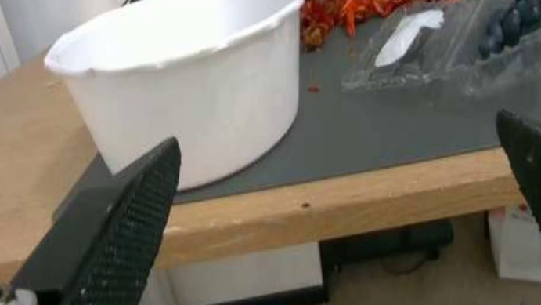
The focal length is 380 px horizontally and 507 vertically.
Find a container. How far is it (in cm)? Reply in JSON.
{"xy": [193, 63], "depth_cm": 25.9}
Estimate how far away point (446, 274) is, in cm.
120.3
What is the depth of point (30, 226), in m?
0.310
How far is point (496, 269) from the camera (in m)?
1.176
